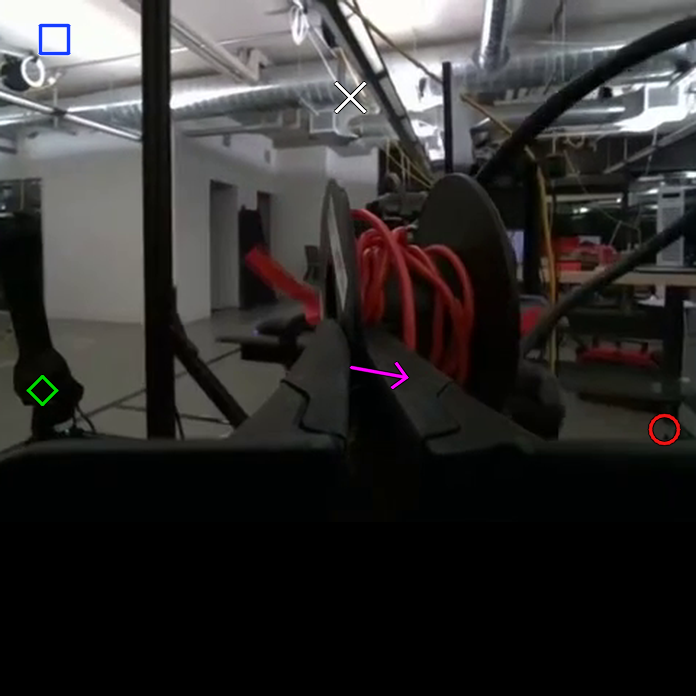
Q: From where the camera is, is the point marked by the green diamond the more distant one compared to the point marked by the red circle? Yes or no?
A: No
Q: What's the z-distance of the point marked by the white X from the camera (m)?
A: 4.78 m
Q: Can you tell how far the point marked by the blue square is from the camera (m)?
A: 3.81 m
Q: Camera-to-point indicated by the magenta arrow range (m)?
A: 0.08 m
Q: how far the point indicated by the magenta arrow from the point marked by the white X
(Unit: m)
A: 4.99 m
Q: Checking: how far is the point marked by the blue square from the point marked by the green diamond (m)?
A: 4.24 m
